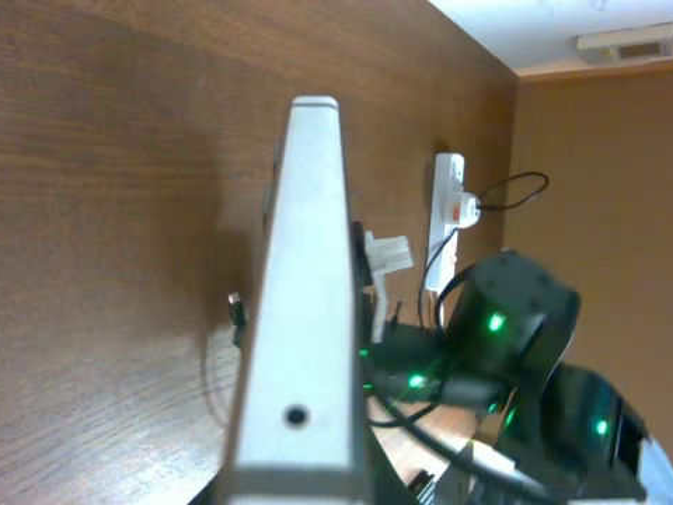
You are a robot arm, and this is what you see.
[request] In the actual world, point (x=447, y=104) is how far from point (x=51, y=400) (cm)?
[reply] 62.6
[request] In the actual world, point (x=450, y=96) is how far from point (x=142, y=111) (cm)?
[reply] 52.4
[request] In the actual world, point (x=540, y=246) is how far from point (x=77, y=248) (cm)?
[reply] 93.0
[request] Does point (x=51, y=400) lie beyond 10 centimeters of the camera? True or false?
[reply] True.
